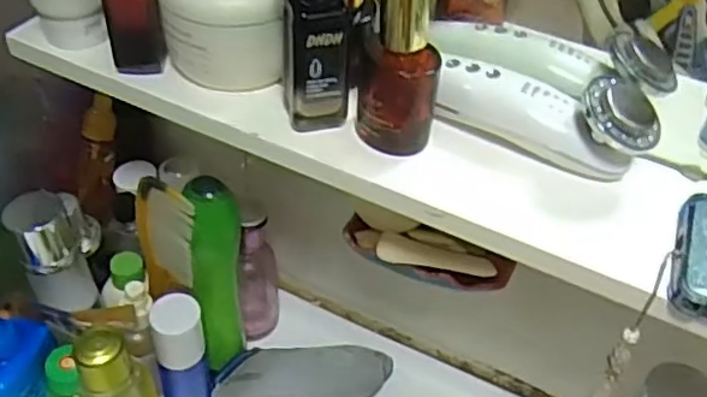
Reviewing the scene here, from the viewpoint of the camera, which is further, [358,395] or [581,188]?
[358,395]

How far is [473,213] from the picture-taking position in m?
0.39

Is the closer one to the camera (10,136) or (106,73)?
(106,73)

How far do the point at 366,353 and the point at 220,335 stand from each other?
0.14 metres

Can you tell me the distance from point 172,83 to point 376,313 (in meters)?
0.33

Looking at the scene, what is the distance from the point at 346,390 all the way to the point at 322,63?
345 mm

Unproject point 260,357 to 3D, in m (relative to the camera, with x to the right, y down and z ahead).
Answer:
(-0.085, 0.145, 0.659)

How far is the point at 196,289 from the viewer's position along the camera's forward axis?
56.8 centimetres

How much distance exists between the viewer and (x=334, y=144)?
425 mm

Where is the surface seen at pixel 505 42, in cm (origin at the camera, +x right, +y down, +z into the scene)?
(9.3, -9.5, 44.3)

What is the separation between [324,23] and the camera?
38.1 cm

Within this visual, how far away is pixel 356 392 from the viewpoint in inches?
25.06

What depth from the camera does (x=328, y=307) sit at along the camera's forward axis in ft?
2.32

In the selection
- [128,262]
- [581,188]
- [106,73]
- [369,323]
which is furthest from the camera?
[369,323]

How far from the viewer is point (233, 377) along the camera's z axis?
629 millimetres

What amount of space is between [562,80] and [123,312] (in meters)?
0.36

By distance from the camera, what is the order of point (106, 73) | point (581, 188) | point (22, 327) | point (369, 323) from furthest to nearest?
point (369, 323) → point (22, 327) → point (106, 73) → point (581, 188)

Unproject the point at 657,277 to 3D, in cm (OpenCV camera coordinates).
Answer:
(15.2, 3.9, 36.2)

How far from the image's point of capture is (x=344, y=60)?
40.3 cm

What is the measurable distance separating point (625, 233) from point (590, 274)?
0.03m

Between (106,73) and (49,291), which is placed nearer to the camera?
(106,73)

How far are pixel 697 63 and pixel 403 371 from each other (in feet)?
1.23

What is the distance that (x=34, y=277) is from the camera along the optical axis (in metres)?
0.55
